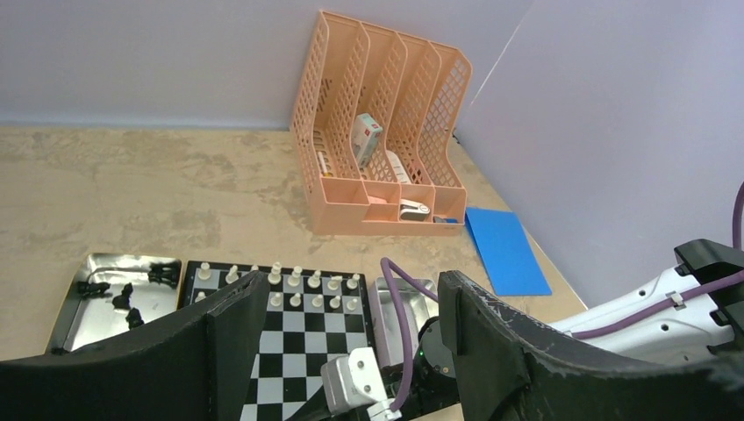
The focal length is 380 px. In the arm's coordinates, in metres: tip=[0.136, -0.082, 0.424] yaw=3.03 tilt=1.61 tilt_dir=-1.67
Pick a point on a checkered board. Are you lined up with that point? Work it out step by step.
Checkered board: pixel (311, 335)
Going straight down, the gripper lands: below the picture
Offset right in the picture ~ 0.056 m
Offset up in the picture ~ 0.177 m
Picture right, in the arm's axes = (cos(yaw), sin(yaw)) = (cos(3.03), sin(3.03)) = (-0.994, 0.111)
Picture up, in the arm's axes = (-sin(yaw), cos(yaw)) = (-0.111, -0.994)
Move = offset right * picture right + offset up * picture up = 0.056 * (-0.994, 0.111) + 0.177 * (-0.111, -0.994) = (-0.075, -0.170) m
Goal = tip + move = (0.136, -0.082) + (-0.075, -0.170) = (0.061, -0.252) m
Distance to move = sqrt((-0.075)**2 + (-0.170)**2) = 0.186 m
Lined up (within 0.02 m)? 0.186 >= 0.02, so no
